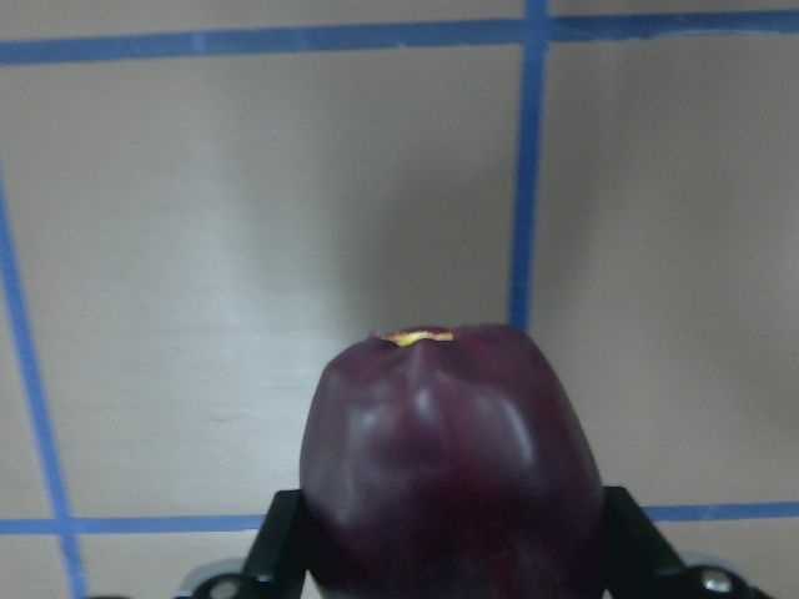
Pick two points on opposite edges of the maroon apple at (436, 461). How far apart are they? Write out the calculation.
Physical size: about 7.2 cm
Endpoints: (300, 461), (593, 461)
Size in the image = 593 - 300 = 293 px
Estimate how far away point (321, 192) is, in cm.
26.2
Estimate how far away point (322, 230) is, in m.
0.267
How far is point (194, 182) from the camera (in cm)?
26.1
